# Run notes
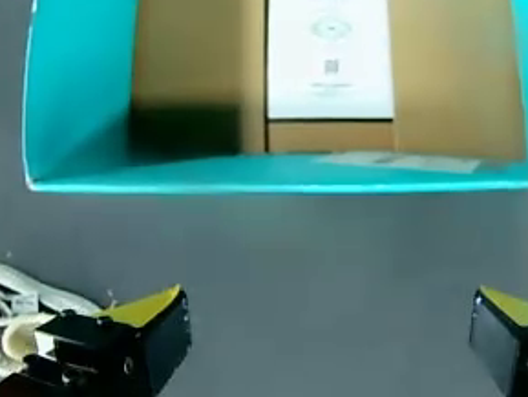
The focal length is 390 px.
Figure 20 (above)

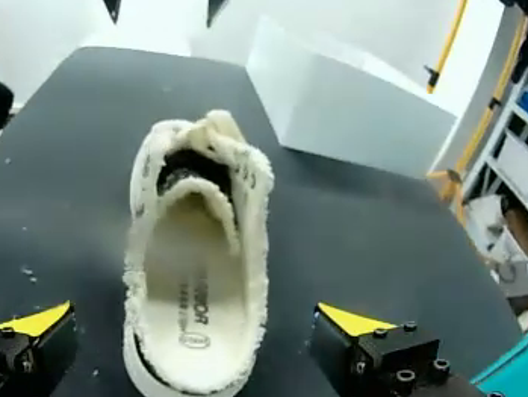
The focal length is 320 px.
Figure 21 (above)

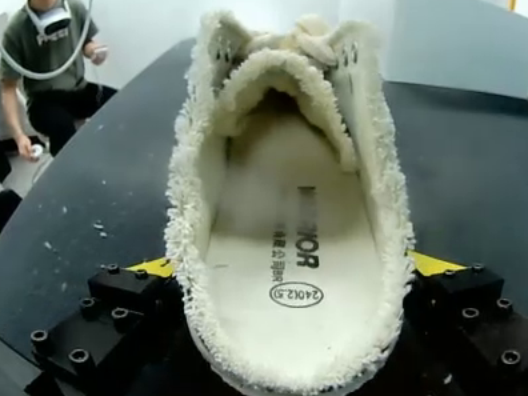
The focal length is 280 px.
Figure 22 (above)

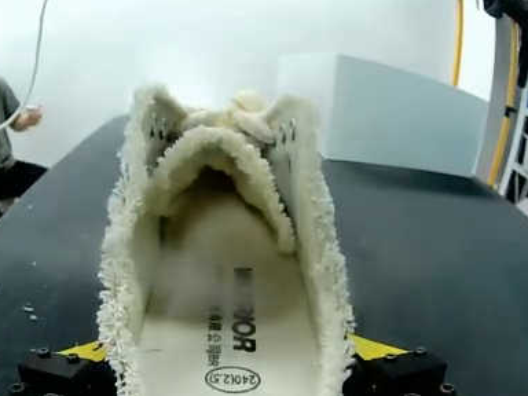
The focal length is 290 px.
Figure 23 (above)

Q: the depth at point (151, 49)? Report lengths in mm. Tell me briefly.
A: Somewhere near 1308 mm.
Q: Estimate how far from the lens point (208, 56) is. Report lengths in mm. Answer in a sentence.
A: Point (208, 56) sits about 1398 mm away.
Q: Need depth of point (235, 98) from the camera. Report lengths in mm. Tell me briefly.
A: Around 189 mm.
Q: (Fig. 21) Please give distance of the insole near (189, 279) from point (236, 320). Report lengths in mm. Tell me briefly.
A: 39 mm
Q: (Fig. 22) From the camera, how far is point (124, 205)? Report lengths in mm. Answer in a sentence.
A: It's about 163 mm away.
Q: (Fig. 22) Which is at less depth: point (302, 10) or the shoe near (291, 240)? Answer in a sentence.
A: That would be the shoe near (291, 240).
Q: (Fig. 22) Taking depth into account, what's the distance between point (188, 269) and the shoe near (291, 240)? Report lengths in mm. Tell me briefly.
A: About 47 mm.
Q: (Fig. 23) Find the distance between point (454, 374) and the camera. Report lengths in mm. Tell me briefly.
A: Roughly 103 mm.
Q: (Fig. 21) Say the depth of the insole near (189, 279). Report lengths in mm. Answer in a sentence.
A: That's 187 mm.
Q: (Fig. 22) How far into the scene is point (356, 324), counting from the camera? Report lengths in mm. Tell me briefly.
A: Depth: 74 mm.
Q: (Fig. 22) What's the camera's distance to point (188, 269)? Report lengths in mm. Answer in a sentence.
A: Its depth is about 75 mm.
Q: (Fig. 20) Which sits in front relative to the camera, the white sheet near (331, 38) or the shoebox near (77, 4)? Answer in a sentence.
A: The closer one is the shoebox.
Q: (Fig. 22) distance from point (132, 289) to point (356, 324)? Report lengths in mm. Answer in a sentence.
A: I get 63 mm.
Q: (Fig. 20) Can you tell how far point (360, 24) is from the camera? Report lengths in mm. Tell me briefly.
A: Close to 320 mm.
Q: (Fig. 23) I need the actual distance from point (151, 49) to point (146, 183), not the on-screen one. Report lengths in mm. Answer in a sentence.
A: It's about 1546 mm.
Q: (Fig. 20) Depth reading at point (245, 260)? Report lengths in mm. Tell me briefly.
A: Estimated at 365 mm.
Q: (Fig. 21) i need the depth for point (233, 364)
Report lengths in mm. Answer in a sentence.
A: It's 143 mm away.
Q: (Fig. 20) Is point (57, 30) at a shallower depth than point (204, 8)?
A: Yep
